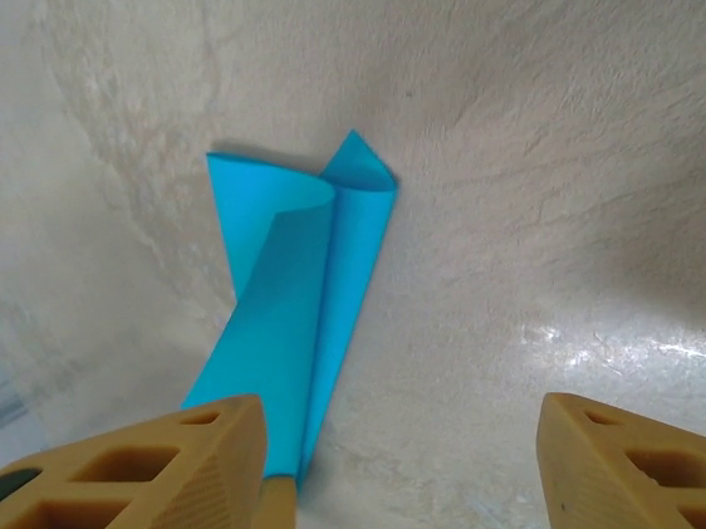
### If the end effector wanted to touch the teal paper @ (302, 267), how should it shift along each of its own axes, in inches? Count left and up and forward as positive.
1.2, 0.0, 2.2

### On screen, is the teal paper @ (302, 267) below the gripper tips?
no

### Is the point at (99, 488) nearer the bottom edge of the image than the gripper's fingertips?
yes

